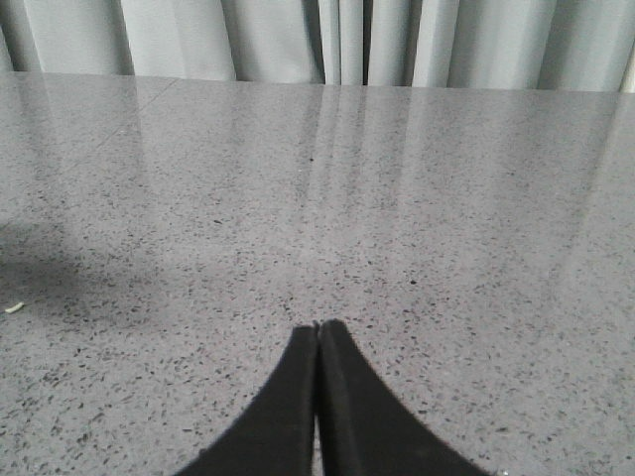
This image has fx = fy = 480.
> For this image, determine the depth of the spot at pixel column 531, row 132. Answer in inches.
18.7 in.
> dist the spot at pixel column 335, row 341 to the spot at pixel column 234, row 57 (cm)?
The distance is about 60.8 cm.
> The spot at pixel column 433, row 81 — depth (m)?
0.645 m.
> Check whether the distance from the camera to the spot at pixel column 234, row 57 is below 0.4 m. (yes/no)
No
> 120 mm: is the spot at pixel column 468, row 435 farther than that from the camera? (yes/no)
Yes
